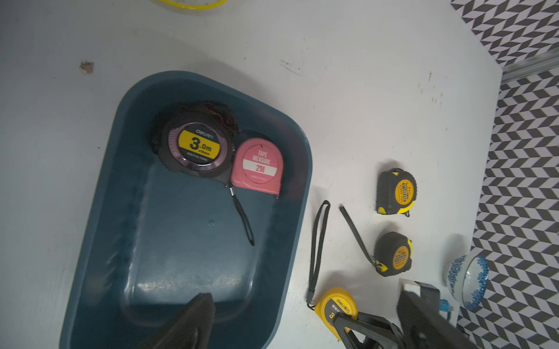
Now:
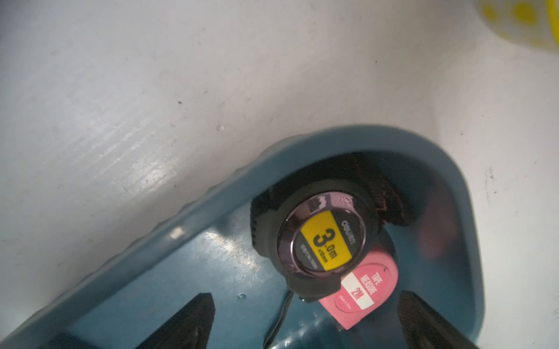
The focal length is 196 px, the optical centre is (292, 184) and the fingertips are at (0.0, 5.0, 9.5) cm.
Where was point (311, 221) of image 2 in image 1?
[180, 139]
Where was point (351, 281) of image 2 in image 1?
[249, 163]
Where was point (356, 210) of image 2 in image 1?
[197, 122]
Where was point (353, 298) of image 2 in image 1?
[260, 173]
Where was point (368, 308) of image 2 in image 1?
[277, 173]
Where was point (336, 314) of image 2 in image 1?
[260, 188]
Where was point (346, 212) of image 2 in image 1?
[193, 125]
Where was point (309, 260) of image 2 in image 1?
[198, 158]
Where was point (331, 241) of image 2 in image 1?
[200, 142]
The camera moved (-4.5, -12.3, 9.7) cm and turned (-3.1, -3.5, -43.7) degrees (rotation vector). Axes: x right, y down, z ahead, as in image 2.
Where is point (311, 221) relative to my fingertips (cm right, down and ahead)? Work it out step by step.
In image 1: (180, 139)
Lens distortion: small
Without the rotation = (180, 139) rotated by (3.1, 3.5, 43.7) degrees = (257, 69)
Shift in y = 69 - 221 = -152 px
Pixels from centre = 69 - 184 = -115 px
Depth = (focal length * move down - pixels from centre * move ahead) / shift = (196 * (-12.3) - (-115) * 9.7) / (-152) = (-2410.8 - (-1115.5)) / (-152) = -1295.3 / (-152) = 8.5 cm
Right of the camera = (x - centre x) * depth / focal length = (311 - 292) * 8.5 / 196 = 0.8 cm
Down from the camera = (y - centre y) * depth / focal length = (221 - 184) * 8.5 / 196 = 1.6 cm
Offset = (right, down, depth) - fingertips = (0.8, 1.6, 8.5) - (0.0, 5.0, 9.5) = (0.8, -3.4, -1.0) cm
Between the fingers? no
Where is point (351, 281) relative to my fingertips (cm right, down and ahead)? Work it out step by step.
In image 1: (249, 163)
Lens distortion: small
Without the rotation = (249, 163) rotated by (3.1, 3.5, 43.7) degrees = (290, 134)
Shift in y = 134 - 281 = -147 px
Pixels from centre = 134 - 184 = -50 px
Depth = (focal length * move down - pixels from centre * move ahead) / shift = (196 * (-12.3) - (-50) * 9.7) / (-147) = (-2410.8 - (-485)) / (-147) = -1925.8 / (-147) = 13.1 cm
Right of the camera ~ 3.9 cm
Down from the camera ~ 6.0 cm
Offset = (right, down, depth) - fingertips = (3.9, 6.0, 13.1) - (0.0, 5.0, 9.5) = (3.9, 1.0, 3.6) cm
Between the fingers? no
